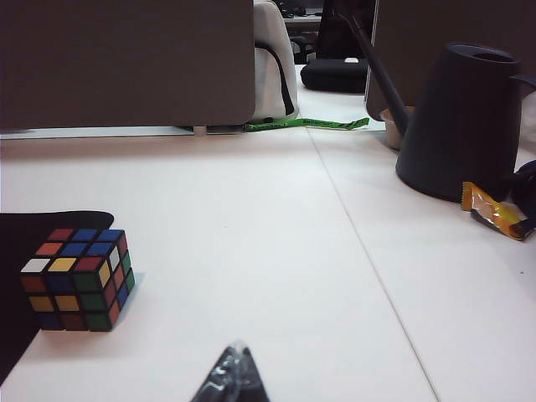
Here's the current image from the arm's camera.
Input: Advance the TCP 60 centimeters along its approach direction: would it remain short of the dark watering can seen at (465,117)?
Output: no
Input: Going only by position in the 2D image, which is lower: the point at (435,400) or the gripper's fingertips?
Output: the point at (435,400)
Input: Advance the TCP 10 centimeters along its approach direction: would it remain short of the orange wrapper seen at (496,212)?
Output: yes
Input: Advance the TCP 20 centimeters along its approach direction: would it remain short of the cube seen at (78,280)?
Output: no
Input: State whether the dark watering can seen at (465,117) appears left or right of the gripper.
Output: right
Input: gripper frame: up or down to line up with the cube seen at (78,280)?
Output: down
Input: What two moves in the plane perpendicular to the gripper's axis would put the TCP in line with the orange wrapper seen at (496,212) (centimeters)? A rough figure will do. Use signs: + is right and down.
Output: 26, 16
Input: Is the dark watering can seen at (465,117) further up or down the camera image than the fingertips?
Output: up
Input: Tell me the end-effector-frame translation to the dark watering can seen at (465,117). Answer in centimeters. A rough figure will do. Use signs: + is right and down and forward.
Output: 23, 7, 37
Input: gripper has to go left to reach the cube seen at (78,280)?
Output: yes
